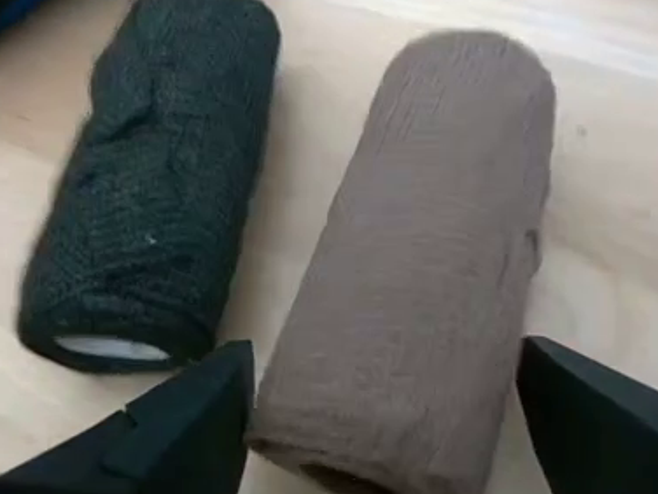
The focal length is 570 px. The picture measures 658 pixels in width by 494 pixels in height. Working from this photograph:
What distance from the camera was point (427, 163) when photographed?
0.099 m

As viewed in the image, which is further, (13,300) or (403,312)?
(13,300)

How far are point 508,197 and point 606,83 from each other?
8.2 centimetres

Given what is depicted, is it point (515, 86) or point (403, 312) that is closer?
point (403, 312)

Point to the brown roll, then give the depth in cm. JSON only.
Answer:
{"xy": [415, 261], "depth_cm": 9.0}

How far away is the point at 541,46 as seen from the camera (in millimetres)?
166

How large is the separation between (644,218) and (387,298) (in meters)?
0.079

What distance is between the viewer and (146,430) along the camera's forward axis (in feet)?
0.222

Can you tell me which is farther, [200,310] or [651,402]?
[200,310]

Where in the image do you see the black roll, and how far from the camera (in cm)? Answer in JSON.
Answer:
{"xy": [156, 174], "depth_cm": 11.7}

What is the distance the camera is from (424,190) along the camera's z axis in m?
0.097

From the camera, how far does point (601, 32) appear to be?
0.545ft

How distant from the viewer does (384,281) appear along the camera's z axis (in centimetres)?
9.0

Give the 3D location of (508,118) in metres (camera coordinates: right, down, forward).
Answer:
(0.033, -0.024, 0.104)

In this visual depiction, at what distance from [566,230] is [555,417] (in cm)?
5.6

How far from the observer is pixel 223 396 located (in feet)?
0.273

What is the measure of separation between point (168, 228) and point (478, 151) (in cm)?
6.0

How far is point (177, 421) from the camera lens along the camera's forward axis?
0.231ft

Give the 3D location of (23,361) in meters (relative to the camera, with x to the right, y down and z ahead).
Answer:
(-0.071, 0.027, 0.130)
